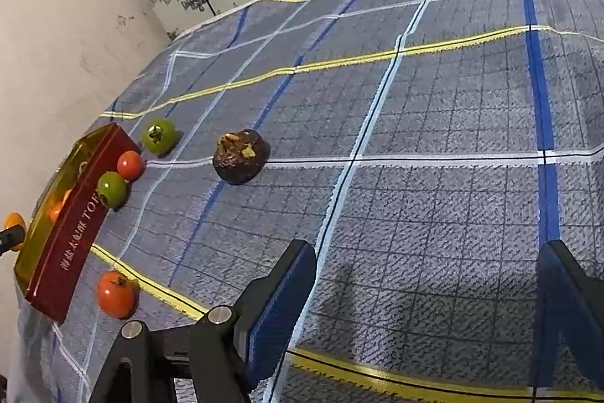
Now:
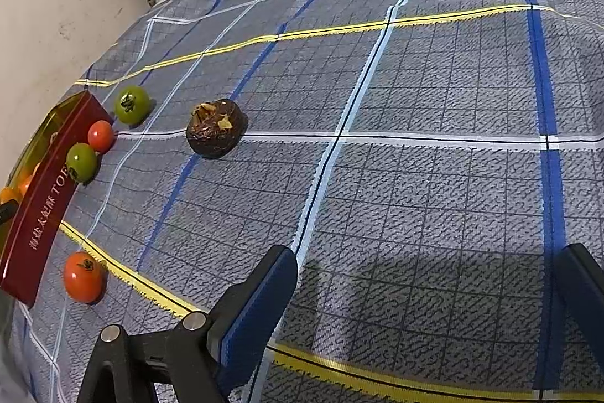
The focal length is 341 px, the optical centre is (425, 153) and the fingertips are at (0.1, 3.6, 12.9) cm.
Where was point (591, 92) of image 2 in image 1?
[586, 108]
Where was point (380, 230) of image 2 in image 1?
[389, 244]
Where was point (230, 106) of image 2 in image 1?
[253, 135]
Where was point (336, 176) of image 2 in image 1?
[351, 197]
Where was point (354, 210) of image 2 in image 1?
[366, 226]
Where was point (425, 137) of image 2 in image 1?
[431, 157]
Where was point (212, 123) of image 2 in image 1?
[237, 151]
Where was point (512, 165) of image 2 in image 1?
[511, 179]
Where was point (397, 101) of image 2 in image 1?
[407, 125]
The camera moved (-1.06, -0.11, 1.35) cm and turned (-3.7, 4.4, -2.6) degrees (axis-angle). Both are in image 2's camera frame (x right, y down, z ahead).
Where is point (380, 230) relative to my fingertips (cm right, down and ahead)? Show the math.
In image 1: (389, 244)
Lens distortion: small
Without the rotation = (389, 244) rotated by (3.7, -4.4, 2.6) degrees = (359, 219)
Parallax in x = 359 − 380 = -21 px
Pixels from centre = 359 − 425 = -66 px
Depth = (focal length × move right − pixels from centre × move ahead) ÷ parallax = (341 × (-1.06) − (-66) × 1.35) ÷ (-21) = (-361.46 − (-89.1)) ÷ (-21) = -272.36 ÷ (-21) = 13.0 cm
Right of the camera = (x − centre x) × depth ÷ focal length = (380 − 425) × 13.0 ÷ 341 = -1.7 cm
Down from the camera = (y − centre y) × depth ÷ focal length = (230 − 153) × 13.0 ÷ 341 = 2.9 cm
From the fingertips = (right, down, depth) − fingertips = (-1.7, 2.9, 13.0) − (0.1, 3.6, 12.9) = (-1.8, -0.7, 0.1) cm
Between the fingers? yes
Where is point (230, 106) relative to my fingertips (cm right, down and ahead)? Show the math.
In image 1: (253, 135)
Lens distortion: too large to triangulate
Depth ≈ 18.3 cm
Right of the camera ≈ -11.9 cm
Down from the camera ≈ -2.9 cm
From the fingertips = (right, down, depth) − fingertips = (-11.9, -2.9, 18.3) − (0.1, 3.6, 12.9) = (-12.0, -6.5, 5.4) cm
Between the fingers? no
